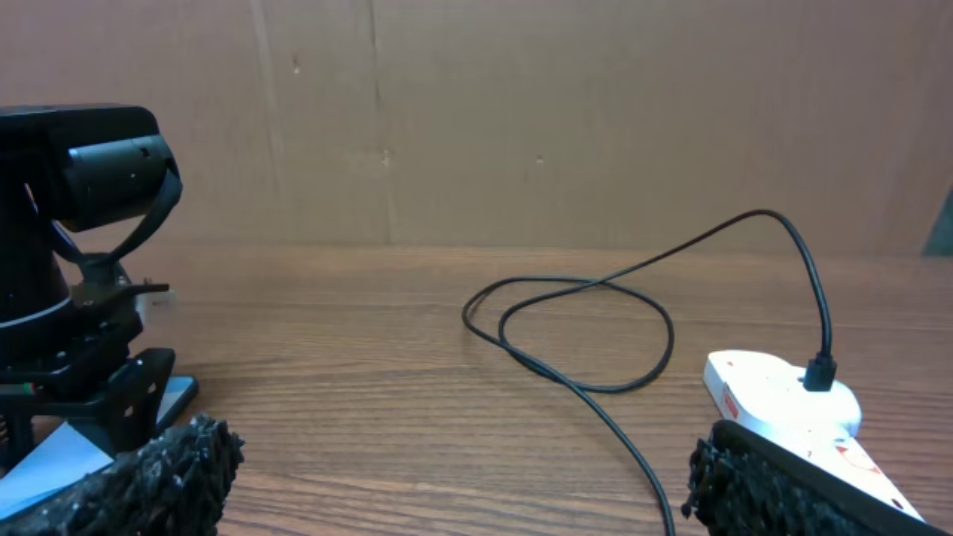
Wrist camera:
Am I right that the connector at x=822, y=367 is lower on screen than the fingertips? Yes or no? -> No
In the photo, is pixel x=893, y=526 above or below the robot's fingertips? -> Below
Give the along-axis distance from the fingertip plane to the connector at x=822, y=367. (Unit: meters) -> 0.161
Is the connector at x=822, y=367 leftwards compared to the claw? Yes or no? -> No
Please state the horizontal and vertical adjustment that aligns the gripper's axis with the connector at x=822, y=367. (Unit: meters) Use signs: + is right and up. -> [0.205, -0.099]
